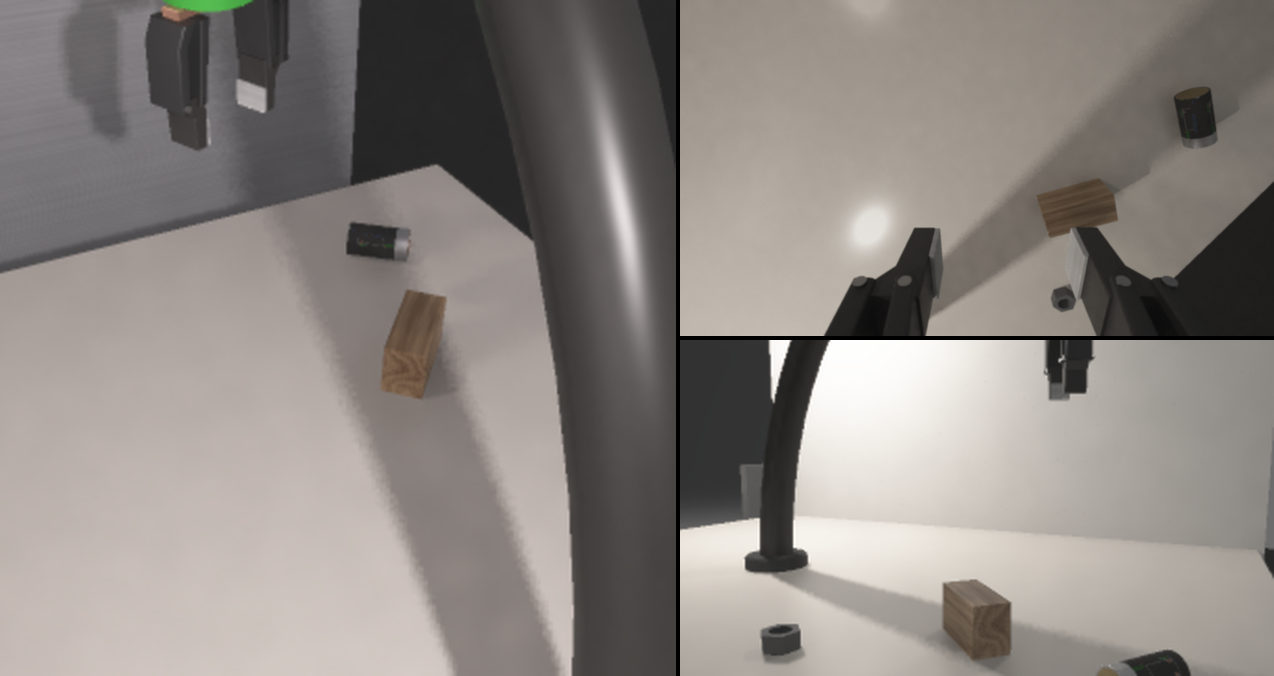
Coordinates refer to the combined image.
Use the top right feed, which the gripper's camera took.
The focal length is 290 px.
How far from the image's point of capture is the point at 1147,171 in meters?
0.375

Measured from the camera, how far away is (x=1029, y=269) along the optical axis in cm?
44.3

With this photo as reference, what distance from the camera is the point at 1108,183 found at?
1.256 feet

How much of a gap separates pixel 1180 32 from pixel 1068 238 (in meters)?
0.281

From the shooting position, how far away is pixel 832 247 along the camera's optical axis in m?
0.432

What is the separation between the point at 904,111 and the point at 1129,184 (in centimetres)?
30.2

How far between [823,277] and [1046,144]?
1.294 ft

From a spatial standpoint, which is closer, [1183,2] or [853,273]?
[1183,2]

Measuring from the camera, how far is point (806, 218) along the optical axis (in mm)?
412

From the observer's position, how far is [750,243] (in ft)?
1.415

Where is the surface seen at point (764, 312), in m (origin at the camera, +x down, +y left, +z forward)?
(0.242, 0.356, 0.488)

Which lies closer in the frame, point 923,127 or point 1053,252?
point 923,127

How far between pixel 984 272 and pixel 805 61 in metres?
0.367

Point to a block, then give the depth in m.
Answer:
(1077, 207), 0.343 m

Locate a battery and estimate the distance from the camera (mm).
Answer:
(1196,118), 315 mm

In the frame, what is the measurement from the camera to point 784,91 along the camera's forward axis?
1.120ft

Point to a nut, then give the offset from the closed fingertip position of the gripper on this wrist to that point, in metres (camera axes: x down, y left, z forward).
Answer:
[1063, 303], offset (0.177, -0.124, 0.327)

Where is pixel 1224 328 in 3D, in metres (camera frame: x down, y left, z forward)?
(0.776, -1.200, 1.413)

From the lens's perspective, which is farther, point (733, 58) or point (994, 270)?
point (994, 270)

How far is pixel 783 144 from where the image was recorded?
368 millimetres
